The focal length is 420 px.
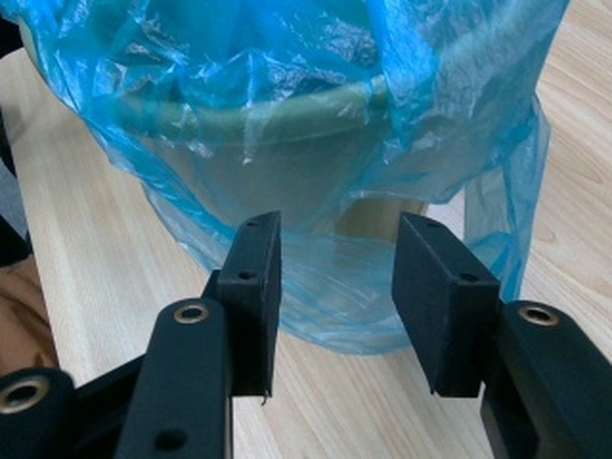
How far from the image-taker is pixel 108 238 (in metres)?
0.344

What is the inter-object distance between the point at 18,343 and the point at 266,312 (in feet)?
1.106

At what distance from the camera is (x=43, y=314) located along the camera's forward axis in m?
0.353

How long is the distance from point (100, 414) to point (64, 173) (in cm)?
39.0

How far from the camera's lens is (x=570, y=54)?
14.97 inches

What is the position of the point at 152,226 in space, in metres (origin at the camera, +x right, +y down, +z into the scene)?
(-0.129, -0.002, 0.344)

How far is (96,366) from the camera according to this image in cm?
29.2

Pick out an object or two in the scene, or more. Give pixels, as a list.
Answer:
- bin [295,144]
- bag [322,276]

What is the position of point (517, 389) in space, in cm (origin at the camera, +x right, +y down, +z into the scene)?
(3.4, 2.6, 6.8)

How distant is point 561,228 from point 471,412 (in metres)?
0.147

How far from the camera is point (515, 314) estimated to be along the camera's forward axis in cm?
7.0

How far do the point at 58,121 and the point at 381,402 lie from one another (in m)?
0.412

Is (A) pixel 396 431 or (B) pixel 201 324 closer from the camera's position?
(B) pixel 201 324

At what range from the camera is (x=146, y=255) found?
1.087 ft

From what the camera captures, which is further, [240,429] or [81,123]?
[81,123]

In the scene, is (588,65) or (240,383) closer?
(240,383)

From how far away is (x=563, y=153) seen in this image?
0.329 meters

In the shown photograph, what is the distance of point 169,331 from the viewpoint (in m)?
0.065
